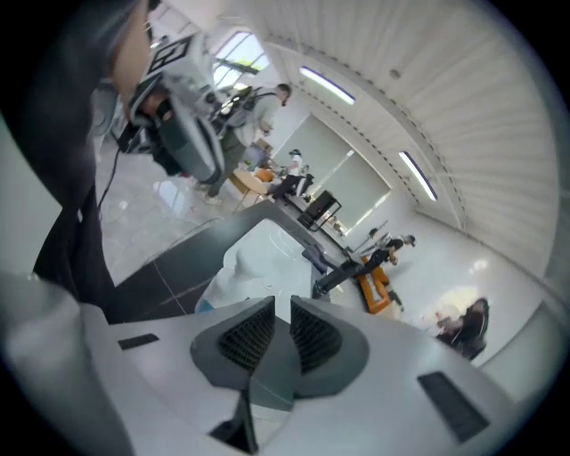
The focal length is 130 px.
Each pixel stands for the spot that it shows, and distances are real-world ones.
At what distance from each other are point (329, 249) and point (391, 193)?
8.308 feet

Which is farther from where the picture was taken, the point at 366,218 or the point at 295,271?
the point at 366,218

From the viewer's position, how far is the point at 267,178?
3.18m

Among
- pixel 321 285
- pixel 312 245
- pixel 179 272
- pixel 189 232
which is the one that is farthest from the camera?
pixel 189 232

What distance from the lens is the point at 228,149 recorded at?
1339 mm

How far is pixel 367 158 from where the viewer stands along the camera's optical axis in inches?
126.86

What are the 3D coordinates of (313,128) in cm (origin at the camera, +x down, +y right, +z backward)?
(-286.3, 80.1, -328.5)

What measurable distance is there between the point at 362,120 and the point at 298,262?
376.4 cm

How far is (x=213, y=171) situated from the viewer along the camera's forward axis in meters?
0.12

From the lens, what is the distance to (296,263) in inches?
21.01

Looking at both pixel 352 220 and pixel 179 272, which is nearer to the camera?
pixel 179 272

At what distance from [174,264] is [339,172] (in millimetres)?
4123

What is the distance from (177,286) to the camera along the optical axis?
0.618ft

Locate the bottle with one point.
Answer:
(234, 278)

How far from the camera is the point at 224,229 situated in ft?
1.26

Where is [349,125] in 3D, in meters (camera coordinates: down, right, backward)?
(-2.924, 1.817, -3.023)

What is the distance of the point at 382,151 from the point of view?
288.4 cm

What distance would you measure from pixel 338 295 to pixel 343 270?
6.723 ft
